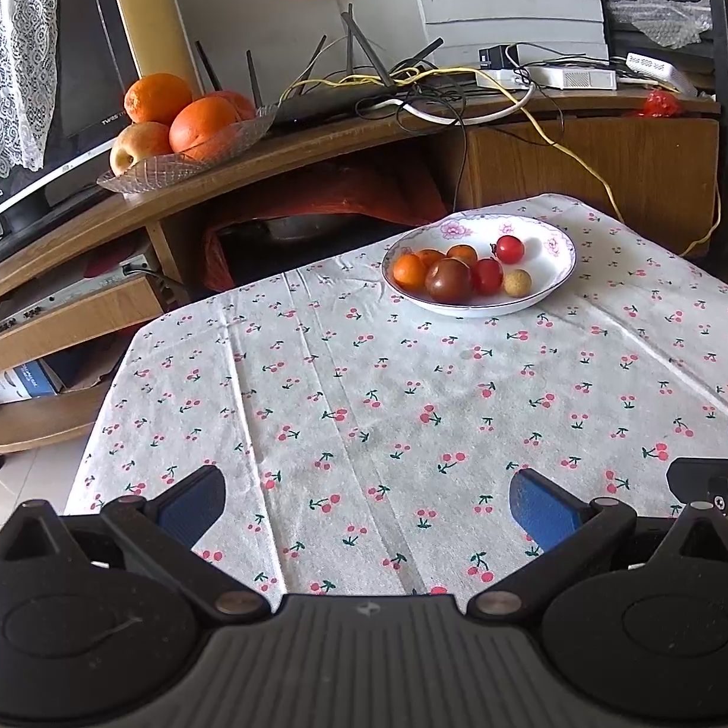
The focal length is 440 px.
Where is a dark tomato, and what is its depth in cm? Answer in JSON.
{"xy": [449, 280], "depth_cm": 35.3}
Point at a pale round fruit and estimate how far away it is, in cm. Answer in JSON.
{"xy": [518, 283], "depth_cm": 35.3}
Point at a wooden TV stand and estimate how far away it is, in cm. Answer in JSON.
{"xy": [306, 146], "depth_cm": 44.4}
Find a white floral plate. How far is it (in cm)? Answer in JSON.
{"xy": [555, 241], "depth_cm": 38.7}
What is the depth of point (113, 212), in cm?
46.0
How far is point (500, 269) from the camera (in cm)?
36.9
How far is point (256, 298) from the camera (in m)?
0.460
